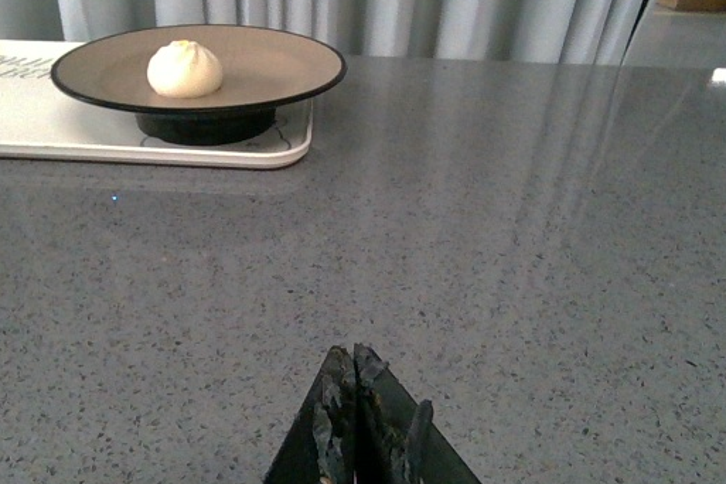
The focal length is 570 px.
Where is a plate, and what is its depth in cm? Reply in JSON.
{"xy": [273, 68], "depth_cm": 50.9}
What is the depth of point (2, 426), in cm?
21.4
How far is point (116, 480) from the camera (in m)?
0.196
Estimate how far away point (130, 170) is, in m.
0.407
